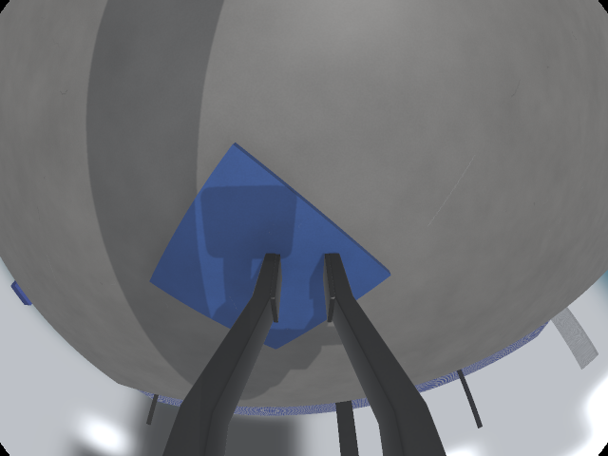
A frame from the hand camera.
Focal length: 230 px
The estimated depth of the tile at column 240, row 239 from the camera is 4.4 inches.
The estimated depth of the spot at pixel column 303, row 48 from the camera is 2.8 inches.
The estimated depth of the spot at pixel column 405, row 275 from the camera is 5.3 inches.
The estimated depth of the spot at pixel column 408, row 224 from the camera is 4.6 inches.
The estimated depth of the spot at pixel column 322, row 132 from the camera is 3.6 inches.
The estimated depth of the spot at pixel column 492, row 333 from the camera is 8.1 inches.
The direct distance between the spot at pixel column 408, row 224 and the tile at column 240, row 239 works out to 3.5 inches.
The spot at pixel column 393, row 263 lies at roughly 5.1 inches from the camera.
